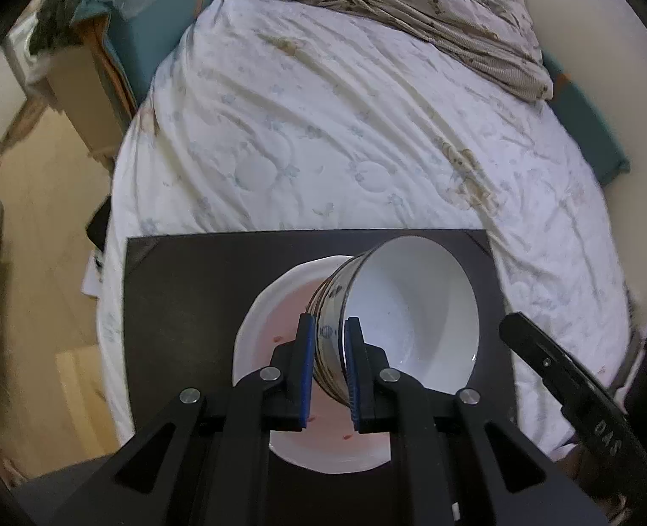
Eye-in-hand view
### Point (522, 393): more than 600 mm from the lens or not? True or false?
false

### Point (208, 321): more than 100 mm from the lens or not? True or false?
true

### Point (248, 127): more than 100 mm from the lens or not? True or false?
true

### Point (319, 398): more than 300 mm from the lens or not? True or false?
false

